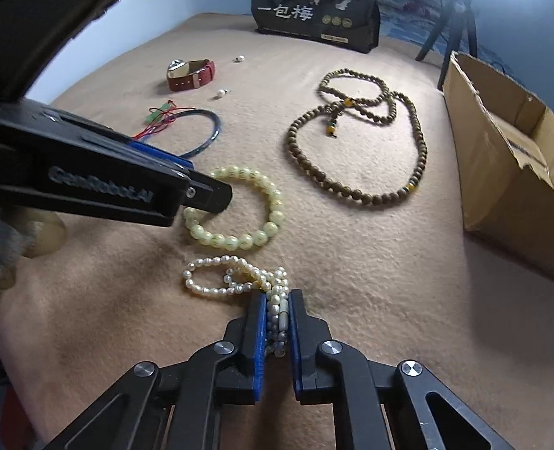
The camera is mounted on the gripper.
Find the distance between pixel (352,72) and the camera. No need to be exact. ~10 inches
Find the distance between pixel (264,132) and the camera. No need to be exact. ~8 inches
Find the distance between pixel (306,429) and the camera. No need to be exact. ~3 inches
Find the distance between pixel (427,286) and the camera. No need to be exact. ~5 inches
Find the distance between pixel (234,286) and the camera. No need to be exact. ~5 inches
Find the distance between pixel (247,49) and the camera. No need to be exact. ~13 inches
